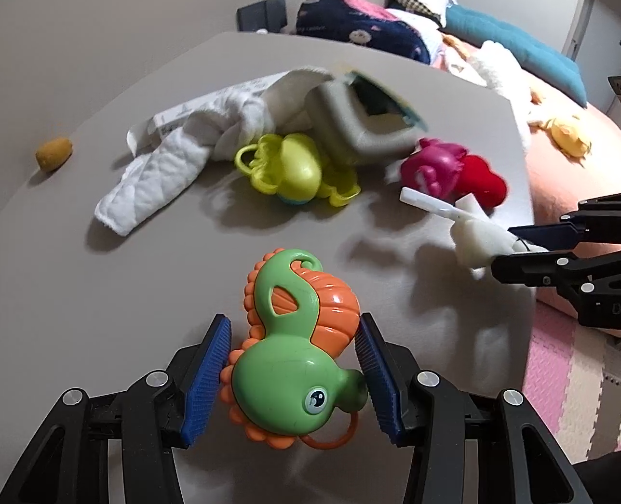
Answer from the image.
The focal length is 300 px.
Q1. Please tell me the depth of the surface at 298,176 as seen from the camera. (in m) Round it. Leave out the unit.
A1. 0.17

Q2. Locate a white cloth and estimate the distance from the camera (m).
A2. 178,161, 0.19 meters

Q3. Give the pixel coordinates of a grey table.
A3. 52,262

Q4. The surface at 85,232 closer than the surface at 527,390?
A4. yes

